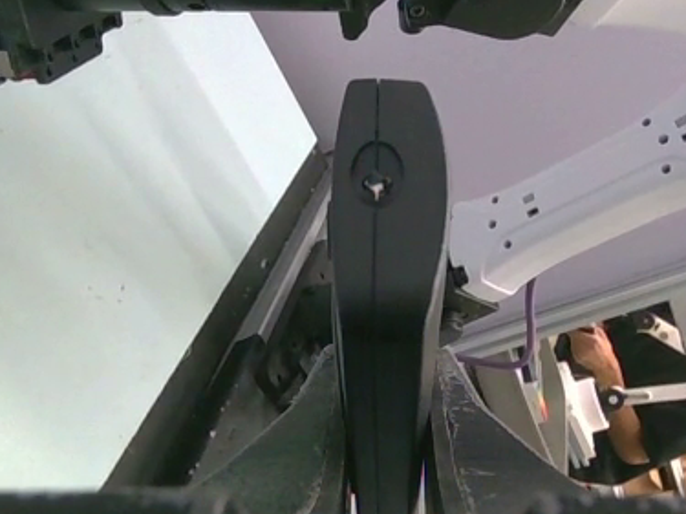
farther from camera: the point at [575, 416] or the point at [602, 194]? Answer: point at [575, 416]
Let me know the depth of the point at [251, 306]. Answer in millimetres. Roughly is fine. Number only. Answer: 529
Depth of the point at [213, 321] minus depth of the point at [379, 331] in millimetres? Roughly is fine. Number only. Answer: 386
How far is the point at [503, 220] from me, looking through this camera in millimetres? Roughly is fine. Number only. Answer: 469
